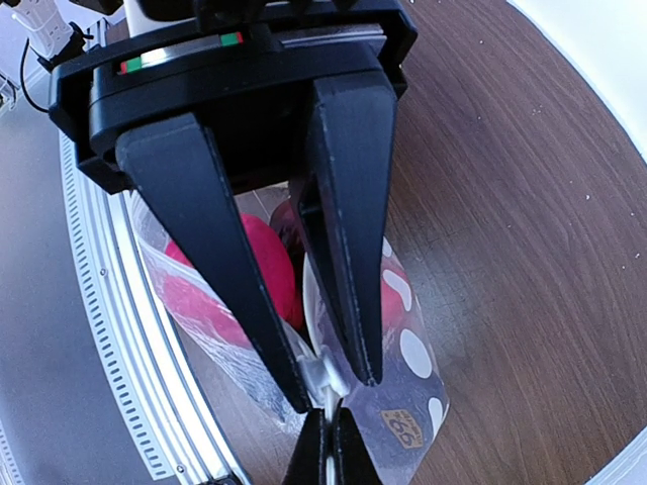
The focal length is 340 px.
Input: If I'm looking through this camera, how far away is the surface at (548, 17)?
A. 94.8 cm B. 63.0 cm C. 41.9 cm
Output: C
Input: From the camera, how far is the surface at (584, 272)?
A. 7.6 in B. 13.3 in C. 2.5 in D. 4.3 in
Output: B
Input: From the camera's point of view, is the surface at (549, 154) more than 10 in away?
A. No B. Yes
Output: B
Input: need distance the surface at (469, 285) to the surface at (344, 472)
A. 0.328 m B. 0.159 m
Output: A
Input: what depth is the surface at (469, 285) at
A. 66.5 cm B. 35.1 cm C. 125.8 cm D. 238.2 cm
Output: B
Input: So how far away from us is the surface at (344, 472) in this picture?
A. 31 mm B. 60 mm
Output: B
